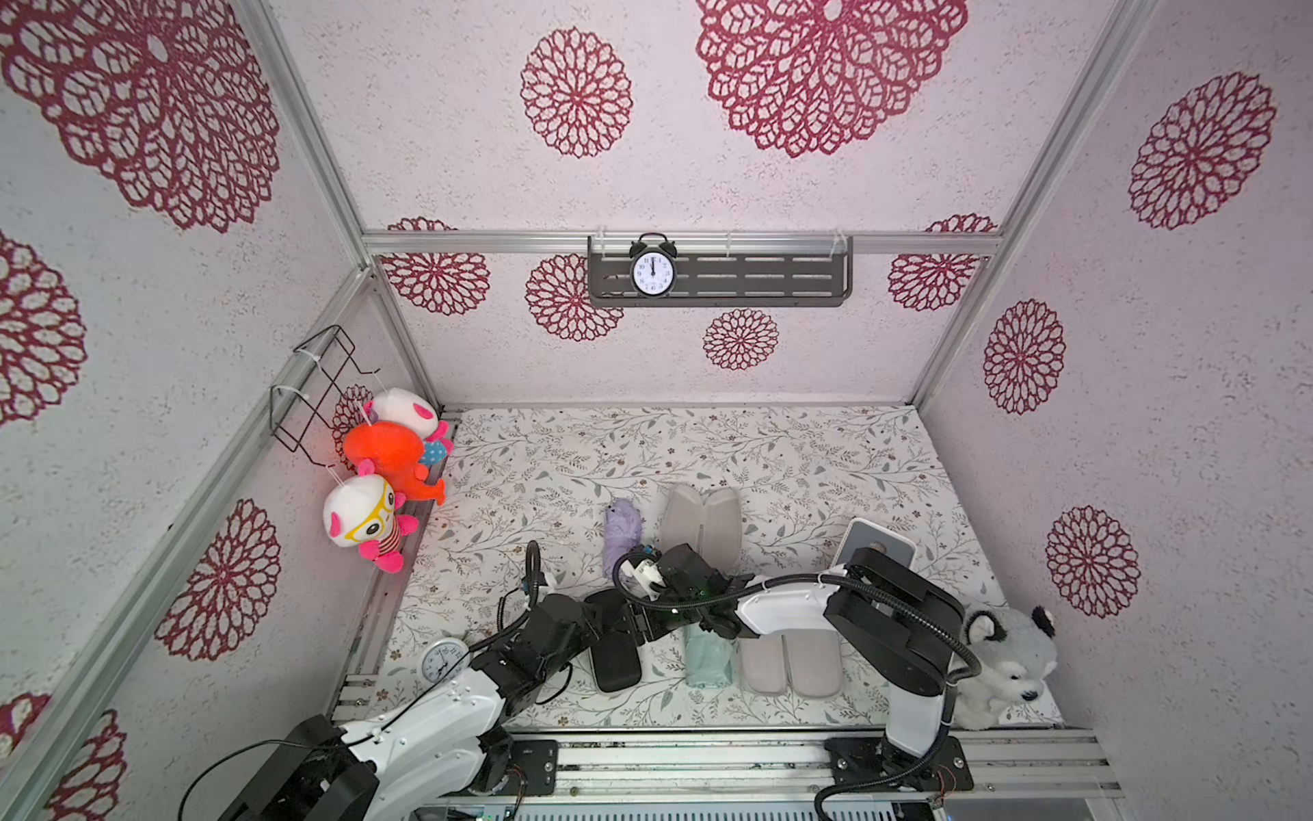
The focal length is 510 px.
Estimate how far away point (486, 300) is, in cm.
105.8
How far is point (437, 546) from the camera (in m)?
1.003
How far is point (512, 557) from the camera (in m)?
0.984
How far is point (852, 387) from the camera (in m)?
1.262
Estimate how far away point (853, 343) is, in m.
1.158
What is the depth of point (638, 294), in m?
0.922
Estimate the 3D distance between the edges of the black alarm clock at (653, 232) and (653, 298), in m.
0.120
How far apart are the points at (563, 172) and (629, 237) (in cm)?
15.2
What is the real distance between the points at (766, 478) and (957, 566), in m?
0.395
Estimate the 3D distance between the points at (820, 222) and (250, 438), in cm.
97.5
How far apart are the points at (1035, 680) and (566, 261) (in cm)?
100.8
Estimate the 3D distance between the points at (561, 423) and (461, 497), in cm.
28.0
